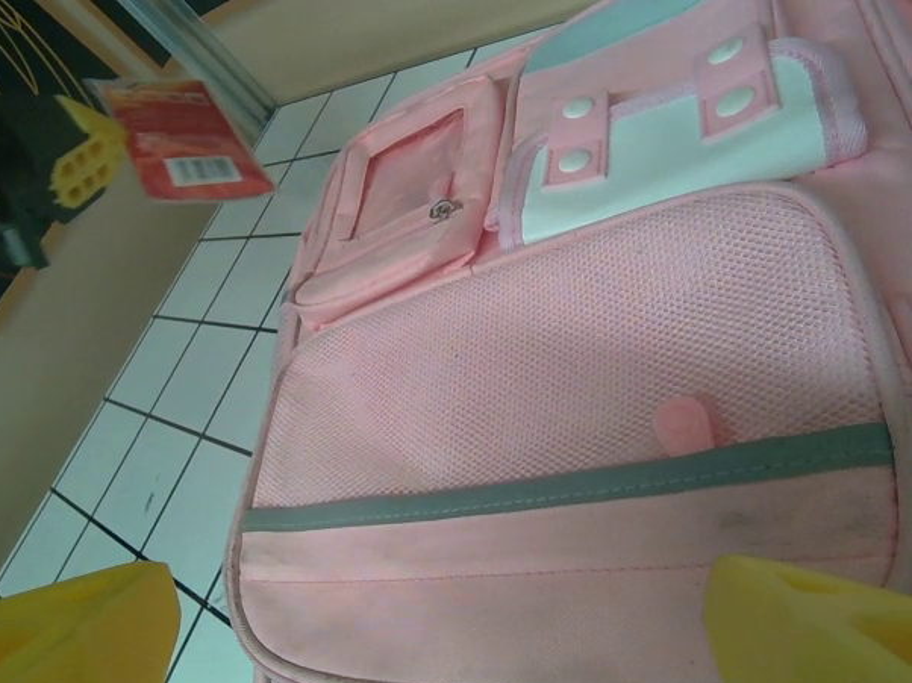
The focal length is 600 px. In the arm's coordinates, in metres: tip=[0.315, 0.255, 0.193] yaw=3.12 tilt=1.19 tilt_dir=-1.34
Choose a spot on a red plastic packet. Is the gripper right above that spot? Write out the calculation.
Red plastic packet: at (187, 150)
Where the gripper would land: (602, 666)
Gap right in the image ≈ -0.197 m
Gap up in the image ≈ 0.317 m
Image right, in the arm's axes = (cos(yaw), sin(yaw)) = (cos(3.12), sin(3.12)) = (-1.000, 0.022)
Image up, in the arm's axes = (-sin(yaw), cos(yaw)) = (-0.022, -1.000)
Move = gap right × image right + gap up × image up = -0.197 × (-1.000, 0.022) + 0.317 × (-0.022, -1.000) = (0.190, -0.321) m
Target = tip + move = (0.315, 0.255) + (0.190, -0.321) = (0.505, -0.066) m
Length of the move = √(0.190² + (-0.321)²) = 0.373 m
Lined up (within 0.02 m)? 0.373 ≥ 0.02, so no
